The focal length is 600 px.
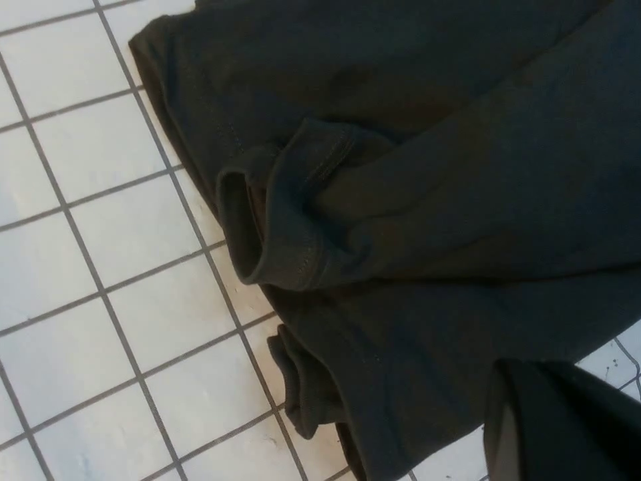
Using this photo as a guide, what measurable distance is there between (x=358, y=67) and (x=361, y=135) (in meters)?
0.038

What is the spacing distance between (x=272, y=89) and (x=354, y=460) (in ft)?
0.576

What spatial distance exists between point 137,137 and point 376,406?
0.515 ft

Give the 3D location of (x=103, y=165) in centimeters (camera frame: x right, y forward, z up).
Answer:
(-9.5, 26.3, 3.3)

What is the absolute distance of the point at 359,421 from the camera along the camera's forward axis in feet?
0.803

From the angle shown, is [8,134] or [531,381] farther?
[8,134]

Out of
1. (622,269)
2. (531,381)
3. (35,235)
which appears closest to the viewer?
(531,381)

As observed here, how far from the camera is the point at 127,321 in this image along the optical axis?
258mm

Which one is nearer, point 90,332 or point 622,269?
point 90,332

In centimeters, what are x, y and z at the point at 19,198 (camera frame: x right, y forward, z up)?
(-12.5, 25.0, 1.7)

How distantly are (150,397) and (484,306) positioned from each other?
6.11 inches

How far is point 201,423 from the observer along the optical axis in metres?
0.262

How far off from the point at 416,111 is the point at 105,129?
14.4 cm

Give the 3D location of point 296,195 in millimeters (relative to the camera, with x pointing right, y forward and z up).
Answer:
(-10, 255, 19)

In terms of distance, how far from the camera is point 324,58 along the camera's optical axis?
0.950 ft

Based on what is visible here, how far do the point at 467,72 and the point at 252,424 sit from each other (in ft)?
0.654

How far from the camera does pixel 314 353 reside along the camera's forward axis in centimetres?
24.7

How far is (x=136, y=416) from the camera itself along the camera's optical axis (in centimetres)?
25.3

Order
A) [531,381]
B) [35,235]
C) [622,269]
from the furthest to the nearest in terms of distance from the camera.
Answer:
[622,269] → [35,235] → [531,381]

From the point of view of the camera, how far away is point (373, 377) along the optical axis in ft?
0.821

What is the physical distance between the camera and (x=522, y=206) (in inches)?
10.38

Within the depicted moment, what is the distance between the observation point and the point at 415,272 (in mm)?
264
